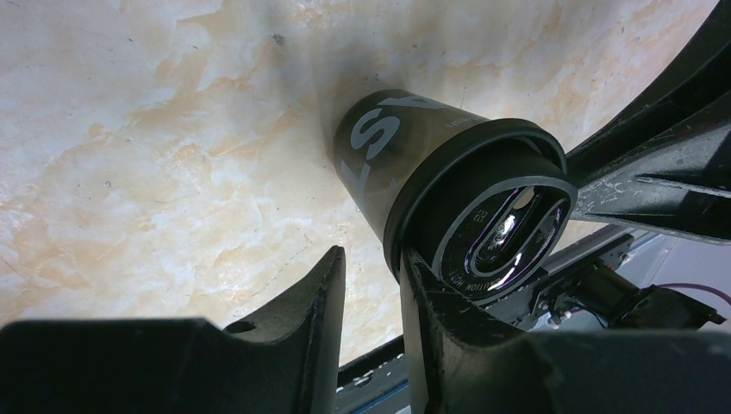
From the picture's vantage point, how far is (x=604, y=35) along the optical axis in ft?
0.938

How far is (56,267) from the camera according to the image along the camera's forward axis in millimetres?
177

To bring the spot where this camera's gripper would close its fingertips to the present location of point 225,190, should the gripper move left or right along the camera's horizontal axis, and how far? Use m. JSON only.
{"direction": "left", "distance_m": 0.078}

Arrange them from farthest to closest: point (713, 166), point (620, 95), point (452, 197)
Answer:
point (620, 95), point (713, 166), point (452, 197)

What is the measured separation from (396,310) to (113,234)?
239mm

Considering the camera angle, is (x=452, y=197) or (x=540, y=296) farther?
(x=540, y=296)

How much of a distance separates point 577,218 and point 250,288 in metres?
0.196

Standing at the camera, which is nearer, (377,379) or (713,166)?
(713,166)

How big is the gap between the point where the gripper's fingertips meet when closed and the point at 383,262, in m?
0.154

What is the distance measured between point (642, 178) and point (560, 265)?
36.4cm

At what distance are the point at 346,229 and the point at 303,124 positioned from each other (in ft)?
0.282

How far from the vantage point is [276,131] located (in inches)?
7.72

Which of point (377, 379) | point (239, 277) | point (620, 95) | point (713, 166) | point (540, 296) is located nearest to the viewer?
point (713, 166)

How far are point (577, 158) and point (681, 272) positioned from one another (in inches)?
29.55

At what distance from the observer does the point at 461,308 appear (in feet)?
0.282

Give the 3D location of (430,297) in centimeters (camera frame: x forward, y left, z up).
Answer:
(9.2, -1.5, -2.2)

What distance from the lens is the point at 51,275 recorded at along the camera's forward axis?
17.8cm

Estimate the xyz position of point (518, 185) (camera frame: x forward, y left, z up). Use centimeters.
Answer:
(13.2, -5.2, 0.8)

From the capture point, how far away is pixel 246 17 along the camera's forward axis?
0.161 metres

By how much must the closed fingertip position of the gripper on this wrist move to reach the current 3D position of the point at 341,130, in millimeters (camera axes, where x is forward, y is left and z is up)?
(57, 16, 61)

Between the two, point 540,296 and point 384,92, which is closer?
point 384,92

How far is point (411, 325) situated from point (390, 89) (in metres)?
0.148

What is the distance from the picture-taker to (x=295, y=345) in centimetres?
5.7

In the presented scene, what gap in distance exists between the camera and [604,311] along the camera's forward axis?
478mm

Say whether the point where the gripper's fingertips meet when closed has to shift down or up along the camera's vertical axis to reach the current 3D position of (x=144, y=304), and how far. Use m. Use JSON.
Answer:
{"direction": "down", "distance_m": 0.036}

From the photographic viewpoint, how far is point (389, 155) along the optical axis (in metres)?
0.159

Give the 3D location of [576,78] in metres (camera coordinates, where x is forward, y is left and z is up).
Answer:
(0.298, -0.165, 0.103)
